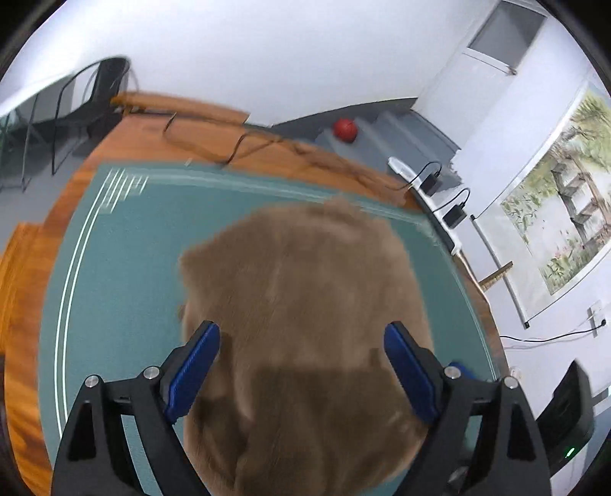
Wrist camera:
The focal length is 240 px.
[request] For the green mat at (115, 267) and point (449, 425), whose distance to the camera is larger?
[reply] The green mat at (115, 267)
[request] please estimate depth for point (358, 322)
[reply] About 0.191 meters
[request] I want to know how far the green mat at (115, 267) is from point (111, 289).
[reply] About 0.027 meters
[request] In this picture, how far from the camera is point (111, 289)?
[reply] About 0.184 meters
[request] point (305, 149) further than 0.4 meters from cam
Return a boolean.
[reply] True
